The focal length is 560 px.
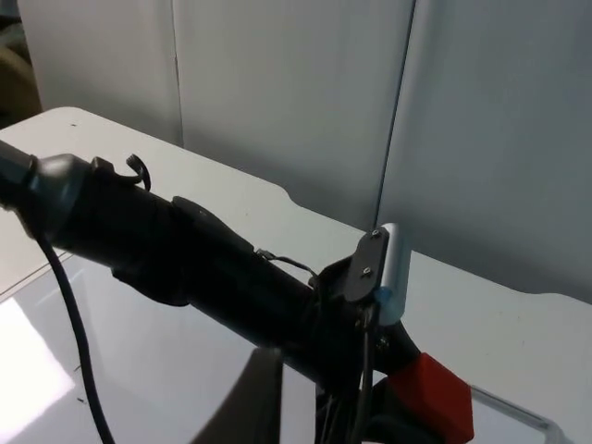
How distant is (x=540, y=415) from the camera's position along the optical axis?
22.11 inches

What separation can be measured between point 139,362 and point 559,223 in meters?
0.528

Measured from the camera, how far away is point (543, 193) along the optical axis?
70.4 cm

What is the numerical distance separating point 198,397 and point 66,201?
29.7cm

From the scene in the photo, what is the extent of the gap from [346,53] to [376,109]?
84mm

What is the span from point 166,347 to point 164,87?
54.5 cm

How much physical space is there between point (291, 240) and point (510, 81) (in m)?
0.333

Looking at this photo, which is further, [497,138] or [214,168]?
[214,168]

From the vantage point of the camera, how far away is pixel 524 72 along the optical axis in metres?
0.641

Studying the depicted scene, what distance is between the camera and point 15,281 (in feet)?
2.188

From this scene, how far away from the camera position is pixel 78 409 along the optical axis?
52.8 centimetres

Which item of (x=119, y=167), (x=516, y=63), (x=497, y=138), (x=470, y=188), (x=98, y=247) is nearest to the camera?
(x=98, y=247)

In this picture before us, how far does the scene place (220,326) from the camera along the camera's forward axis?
626 mm

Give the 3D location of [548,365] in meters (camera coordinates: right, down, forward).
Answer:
(0.276, 0.139, 0.620)

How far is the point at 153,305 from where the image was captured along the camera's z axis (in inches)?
25.40

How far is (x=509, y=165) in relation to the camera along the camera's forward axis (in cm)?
70.7

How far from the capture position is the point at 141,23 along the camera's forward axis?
92.7 cm

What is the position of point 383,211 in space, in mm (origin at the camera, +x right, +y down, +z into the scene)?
(132, -41, 845)

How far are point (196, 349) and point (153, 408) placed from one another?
0.081 metres

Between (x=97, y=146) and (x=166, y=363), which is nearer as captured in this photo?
(x=166, y=363)

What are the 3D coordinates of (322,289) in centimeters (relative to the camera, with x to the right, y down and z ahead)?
(1.9, 3.6, 39.8)

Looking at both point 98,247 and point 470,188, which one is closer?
point 98,247

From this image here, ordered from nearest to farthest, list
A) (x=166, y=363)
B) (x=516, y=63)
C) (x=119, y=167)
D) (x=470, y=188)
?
(x=166, y=363)
(x=516, y=63)
(x=470, y=188)
(x=119, y=167)
